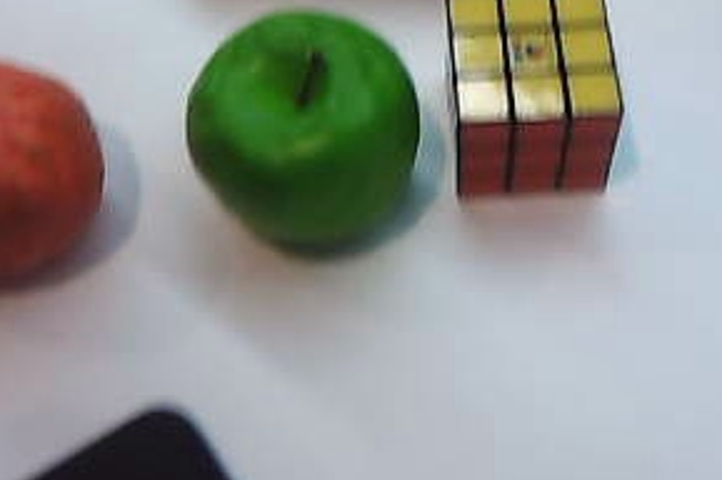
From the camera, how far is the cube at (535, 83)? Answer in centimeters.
39
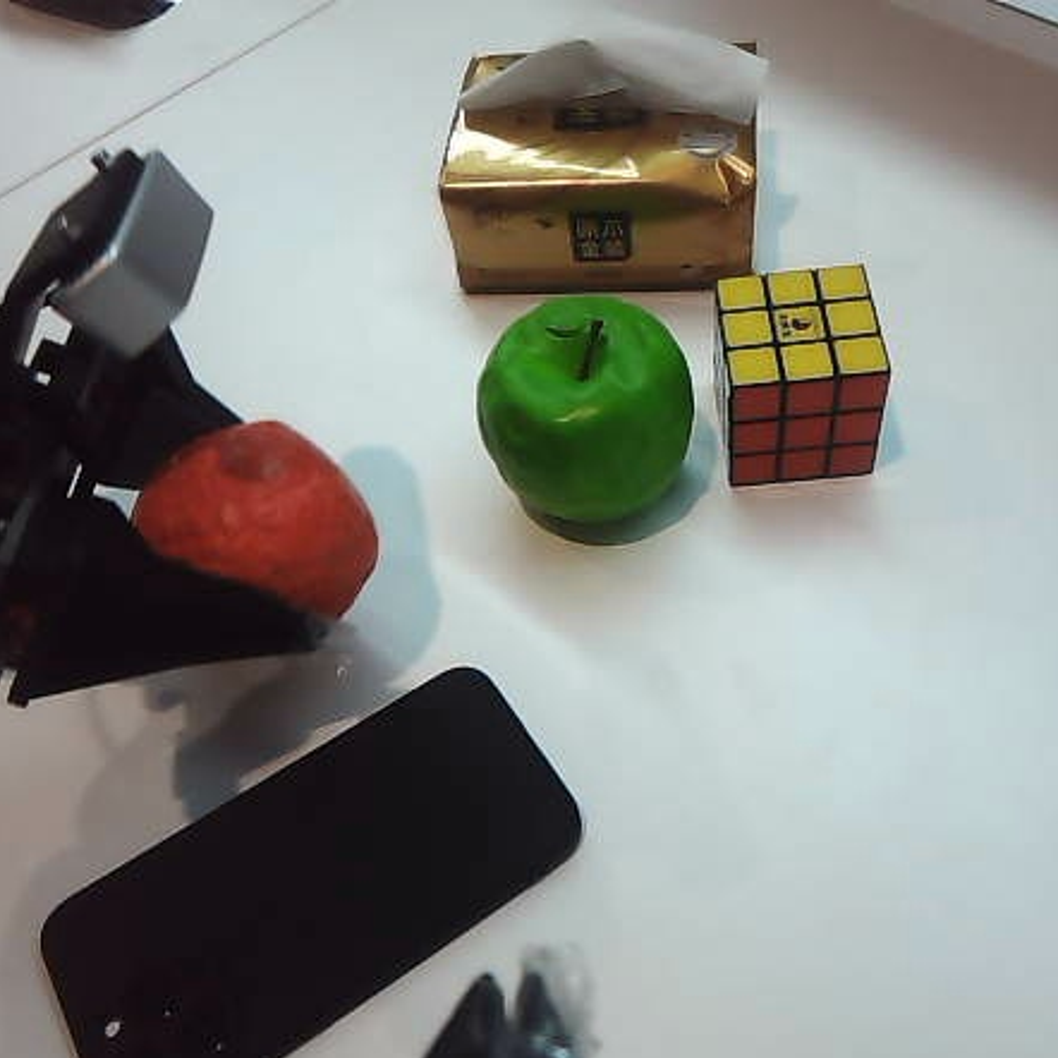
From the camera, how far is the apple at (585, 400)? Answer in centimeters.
37
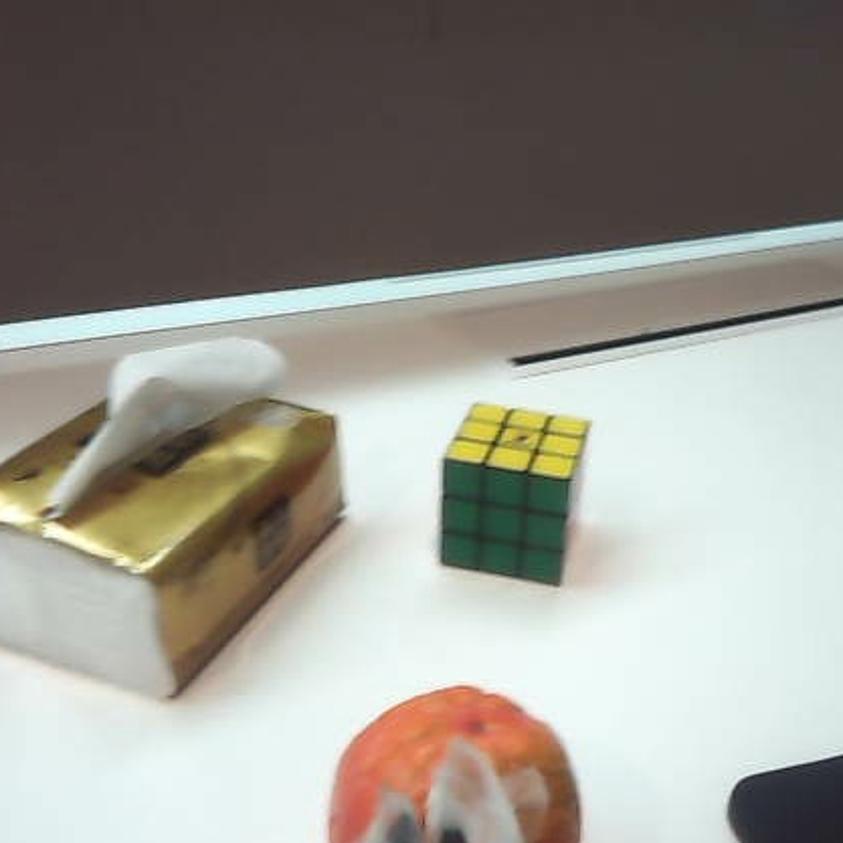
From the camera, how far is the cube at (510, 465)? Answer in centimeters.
39
